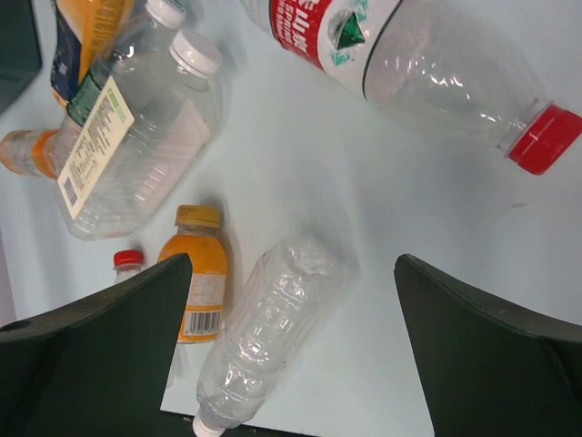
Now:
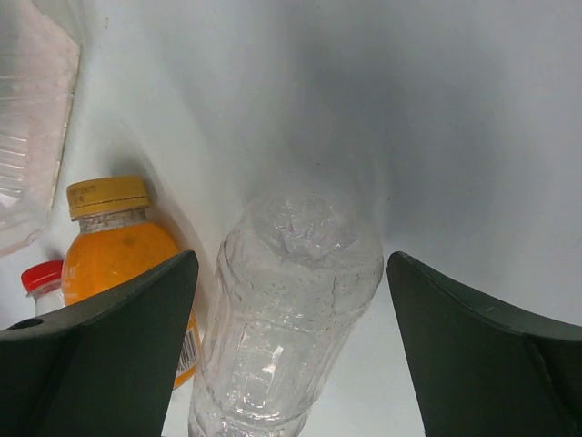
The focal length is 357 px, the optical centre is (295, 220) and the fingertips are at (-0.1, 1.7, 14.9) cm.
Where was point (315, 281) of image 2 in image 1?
[304, 285]
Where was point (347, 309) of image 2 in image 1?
[319, 301]
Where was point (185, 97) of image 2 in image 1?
[261, 175]
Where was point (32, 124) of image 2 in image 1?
[169, 166]
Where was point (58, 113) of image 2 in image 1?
[182, 164]
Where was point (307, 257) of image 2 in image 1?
[303, 272]
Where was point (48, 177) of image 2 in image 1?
[158, 197]
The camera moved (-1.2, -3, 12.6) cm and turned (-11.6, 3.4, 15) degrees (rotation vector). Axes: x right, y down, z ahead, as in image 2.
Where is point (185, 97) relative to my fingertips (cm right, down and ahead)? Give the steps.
Same point in image 1: (261, 175)
Lens distortion: small
Corrected for the turn = (261, 175) rotated by (11.6, -3.4, -15) degrees = (217, 113)
Disparity in x = 217 - 185 = 32 px
Pixels from centre = 217 - 295 = -78 px
Depth = (focal length * move right - pixels from centre * move ahead) / disparity = (357 * (-1.2) - (-78) * 12.6) / 32 = (-428.4 - (-982.8)) / 32 = 554.4 / 32 = 17.3 cm
Right of the camera = (x - centre x) * depth / focal length = (185 - 295) * 17.3 / 357 = -5.3 cm
Down from the camera = (y - centre y) * depth / focal length = (97 - 220) * 17.3 / 357 = -6.0 cm
From the fingertips = (right, down, depth) - fingertips = (-5.3, -6.0, 17.3) - (-0.1, 1.7, 14.9) = (-5.2, -7.7, 2.4) cm
Between the fingers? no
